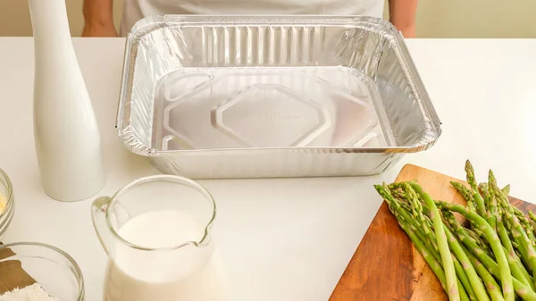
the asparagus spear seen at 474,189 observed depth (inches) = 30
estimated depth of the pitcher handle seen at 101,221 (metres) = 0.62
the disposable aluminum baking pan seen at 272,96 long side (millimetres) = 335
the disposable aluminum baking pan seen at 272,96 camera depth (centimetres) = 93
